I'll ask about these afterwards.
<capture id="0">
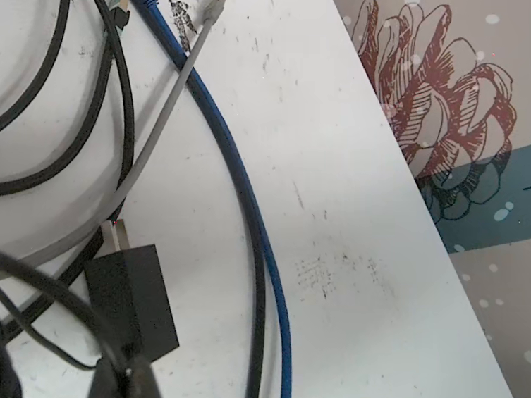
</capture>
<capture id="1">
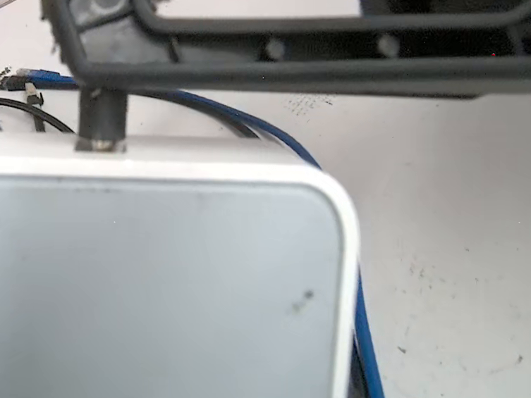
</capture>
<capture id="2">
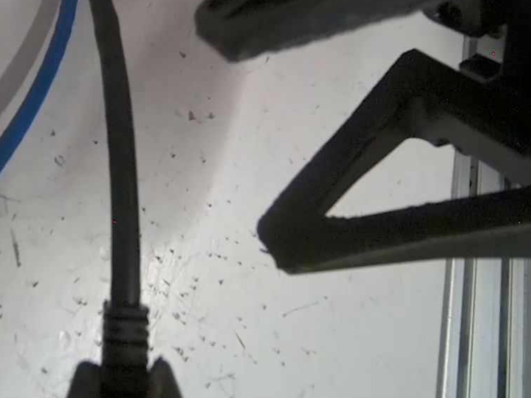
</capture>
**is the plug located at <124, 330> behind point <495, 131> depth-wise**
no

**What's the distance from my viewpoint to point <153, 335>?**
18 centimetres

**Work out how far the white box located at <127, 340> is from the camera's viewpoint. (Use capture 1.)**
7 centimetres

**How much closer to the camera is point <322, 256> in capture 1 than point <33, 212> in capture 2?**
7 centimetres

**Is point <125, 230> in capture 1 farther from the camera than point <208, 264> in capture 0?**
no

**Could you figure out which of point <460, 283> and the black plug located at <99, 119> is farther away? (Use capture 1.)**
point <460, 283>

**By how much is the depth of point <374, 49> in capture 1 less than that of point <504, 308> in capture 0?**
58 centimetres

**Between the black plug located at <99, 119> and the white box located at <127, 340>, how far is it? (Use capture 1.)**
3 centimetres

